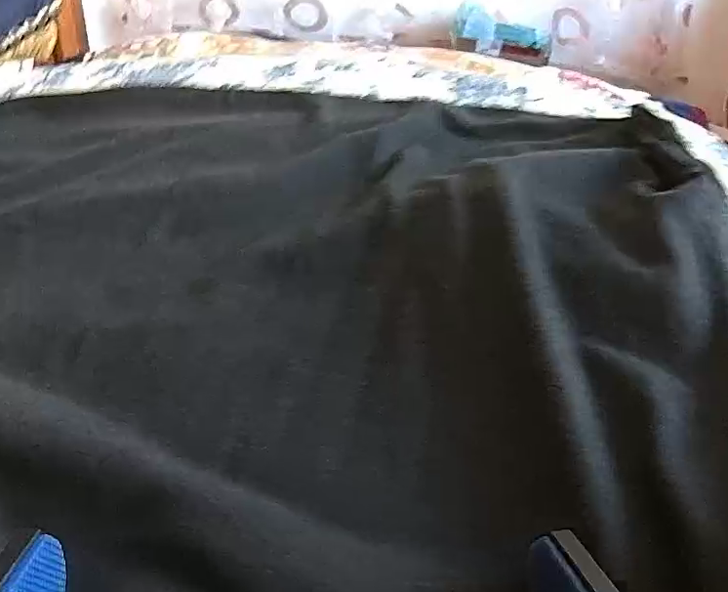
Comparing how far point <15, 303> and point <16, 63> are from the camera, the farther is point <16, 63>.
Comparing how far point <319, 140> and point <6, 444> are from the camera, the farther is point <319, 140>.
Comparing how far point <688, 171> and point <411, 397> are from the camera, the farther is point <688, 171>.
